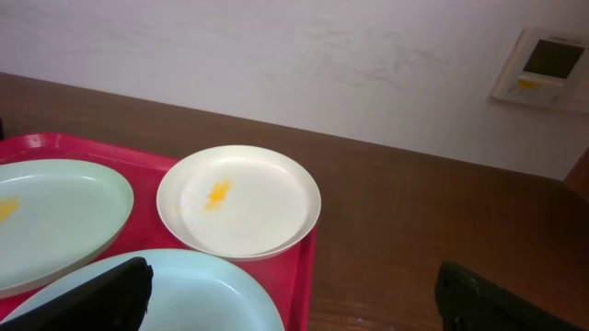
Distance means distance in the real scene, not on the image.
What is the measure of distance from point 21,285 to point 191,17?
0.477 metres

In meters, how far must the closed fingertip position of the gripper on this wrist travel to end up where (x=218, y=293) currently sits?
0.190

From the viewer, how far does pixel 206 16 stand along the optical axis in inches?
21.11

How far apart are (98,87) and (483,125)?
791 mm

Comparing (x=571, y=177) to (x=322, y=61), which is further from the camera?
(x=571, y=177)

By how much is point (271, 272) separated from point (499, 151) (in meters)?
0.564

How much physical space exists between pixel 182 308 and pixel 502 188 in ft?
1.880

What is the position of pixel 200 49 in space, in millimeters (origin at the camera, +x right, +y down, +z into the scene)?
(-174, -219, 565)

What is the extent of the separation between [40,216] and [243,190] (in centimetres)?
21.1

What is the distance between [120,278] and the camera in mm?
79

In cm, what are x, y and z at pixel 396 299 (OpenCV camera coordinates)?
(10.3, 13.3, 29.3)

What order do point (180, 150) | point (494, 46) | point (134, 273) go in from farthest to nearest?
1. point (494, 46)
2. point (180, 150)
3. point (134, 273)

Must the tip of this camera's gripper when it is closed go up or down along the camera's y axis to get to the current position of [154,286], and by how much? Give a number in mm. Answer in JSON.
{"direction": "down", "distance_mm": 70}

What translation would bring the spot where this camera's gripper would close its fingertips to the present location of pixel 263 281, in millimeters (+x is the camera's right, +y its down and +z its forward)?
(-26, 76, 186)

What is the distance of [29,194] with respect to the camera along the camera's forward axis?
0.324 m

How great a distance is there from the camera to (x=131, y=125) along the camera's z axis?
20.17 inches

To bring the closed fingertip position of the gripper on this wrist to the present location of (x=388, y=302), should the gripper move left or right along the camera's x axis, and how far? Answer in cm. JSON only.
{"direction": "right", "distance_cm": 9.4}

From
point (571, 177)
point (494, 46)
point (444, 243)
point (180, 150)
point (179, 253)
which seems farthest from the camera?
point (571, 177)

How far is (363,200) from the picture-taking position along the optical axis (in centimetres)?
43.4

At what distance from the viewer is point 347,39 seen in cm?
53.5

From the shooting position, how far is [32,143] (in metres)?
0.395

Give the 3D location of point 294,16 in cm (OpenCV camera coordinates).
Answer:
(0.4, -26.2, 52.4)

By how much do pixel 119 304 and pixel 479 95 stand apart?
0.648 meters

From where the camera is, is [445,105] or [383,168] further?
[445,105]

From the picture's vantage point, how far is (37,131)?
443 millimetres

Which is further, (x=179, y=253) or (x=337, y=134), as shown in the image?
(x=337, y=134)

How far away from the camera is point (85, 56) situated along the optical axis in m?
0.589
